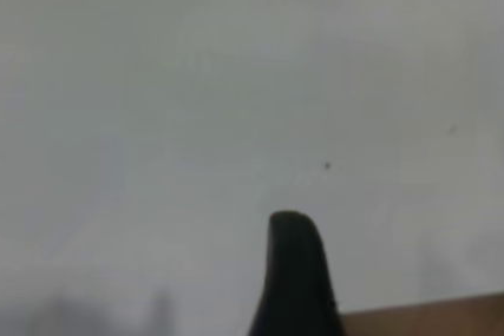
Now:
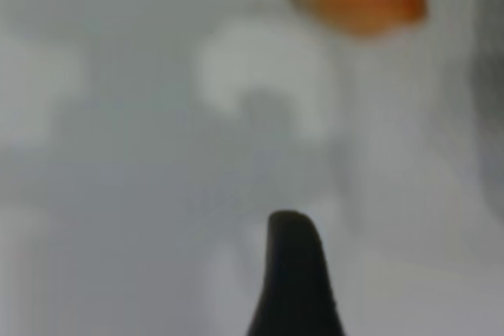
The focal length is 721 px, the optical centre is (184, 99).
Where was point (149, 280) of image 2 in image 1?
[42, 127]
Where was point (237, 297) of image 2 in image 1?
[110, 140]
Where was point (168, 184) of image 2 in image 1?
[56, 58]
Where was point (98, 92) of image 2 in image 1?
out of view
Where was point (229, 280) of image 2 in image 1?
[103, 127]
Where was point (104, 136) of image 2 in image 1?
[9, 24]
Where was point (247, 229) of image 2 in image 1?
[116, 91]
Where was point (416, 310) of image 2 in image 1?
[242, 149]
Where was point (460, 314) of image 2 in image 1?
[275, 152]
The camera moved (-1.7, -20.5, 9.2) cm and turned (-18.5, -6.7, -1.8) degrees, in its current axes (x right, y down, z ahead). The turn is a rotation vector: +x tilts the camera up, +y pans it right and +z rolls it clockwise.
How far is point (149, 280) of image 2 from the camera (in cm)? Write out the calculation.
Match in image 1: (42, 127)
Lens distortion: small
Without the rotation = (42, 127) rotated by (18.5, 6.7, 1.8) degrees = (128, -114)
Shift in y = -114 - 280 = -394 px
Pixels from centre = -114 - 99 = -213 px
Depth = (focal length * move down - pixels from centre * move ahead) / shift = (721 * (-20.5) - (-213) * 9.2) / (-394) = (-14780.5 - (-1959.6)) / (-394) = -12820.9 / (-394) = 32.5 cm
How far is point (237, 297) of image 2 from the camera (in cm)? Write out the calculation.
Match in image 1: (110, 140)
Lens distortion: small
Without the rotation = (110, 140) rotated by (18.5, 6.7, 1.8) degrees = (197, -98)
Shift in y = -98 - 297 = -395 px
Pixels from centre = -98 - 99 = -197 px
Depth = (focal length * move down - pixels from centre * move ahead) / shift = (721 * (-20.5) - (-197) * 9.2) / (-395) = (-14780.5 - (-1812.4)) / (-395) = -12968.1 / (-395) = 32.8 cm
